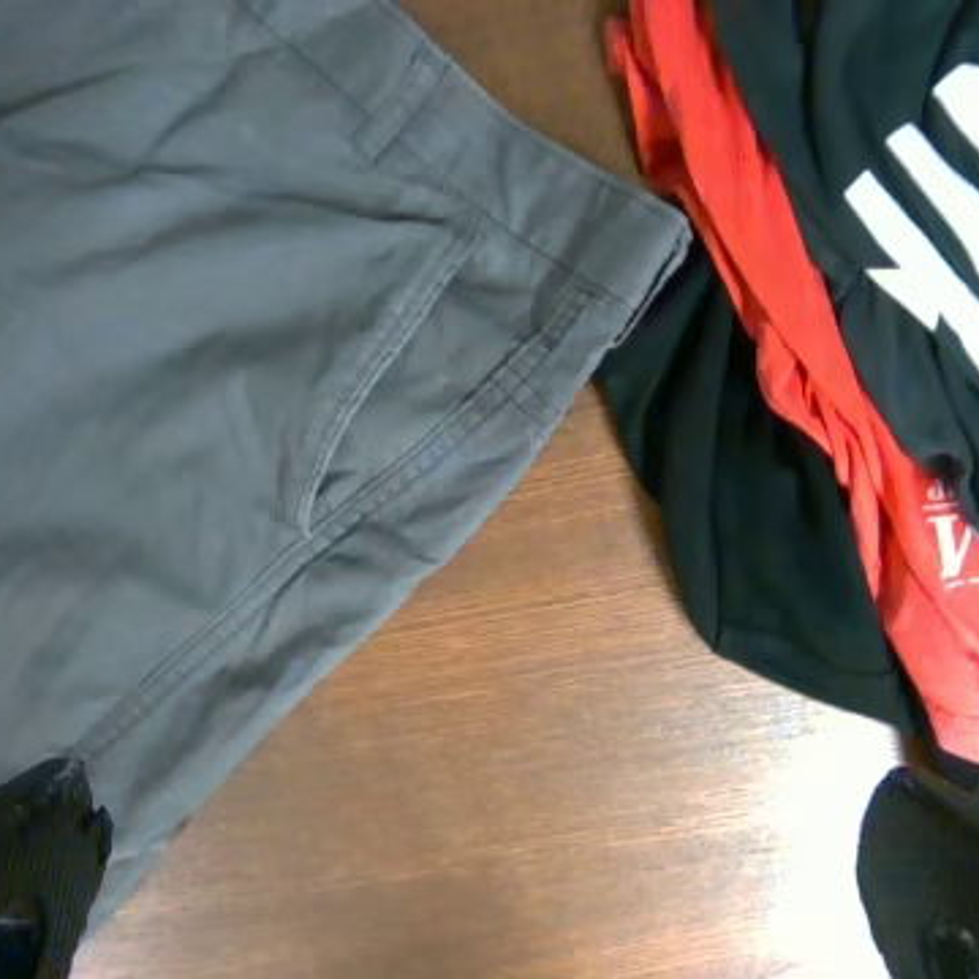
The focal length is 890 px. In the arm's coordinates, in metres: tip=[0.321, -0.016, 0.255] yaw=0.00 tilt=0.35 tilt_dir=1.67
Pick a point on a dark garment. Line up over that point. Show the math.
Dark garment: at (738, 477)
Going straight down, the gripper lands at: (506, 520)
Offset right in the image ≈ 0.087 m
Offset up in the image ≈ 0.019 m
Image right, in the arm's axes = (cos(yaw), sin(yaw)) = (cos(0.00), sin(0.00)) = (1.000, 0.000)
Image up, in the arm's axes = (-sin(yaw), cos(yaw)) = (0.000, 1.000)
Move = offset right * image right + offset up * image up = 0.087 * (1.000, 0.000) + 0.019 * (0.000, 1.000) = (0.087, 0.019) m
Target = tip + move = (0.321, -0.016) + (0.087, 0.019) = (0.408, 0.003) m
Distance to move = sqrt(0.087^2 + 0.019^2) = 0.089 m
Lined up before moving (within 0.02 m)? 0.089 >= 0.02, so no
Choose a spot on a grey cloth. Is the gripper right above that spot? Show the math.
Grey cloth: at (126, 295)
Going straight down, the gripper lands at: (506, 520)
Offset right in the image ≈ -0.152 m
Offset up in the image ≈ 0.090 m
Image right, in the arm's axes = (cos(yaw), sin(yaw)) = (cos(0.00), sin(0.00)) = (1.000, 0.000)
Image up, in the arm's axes = (-sin(yaw), cos(yaw)) = (0.000, 1.000)
Move = offset right * image right + offset up * image up = -0.152 * (1.000, 0.000) + 0.090 * (0.000, 1.000) = (-0.152, 0.090) m
Target = tip + move = (0.321, -0.016) + (-0.152, 0.090) = (0.169, 0.074) m
Distance to move = sqrt((-0.152)^2 + 0.090^2) = 0.177 m
Lined up (within 0.02 m)? 0.177 >= 0.02, so no
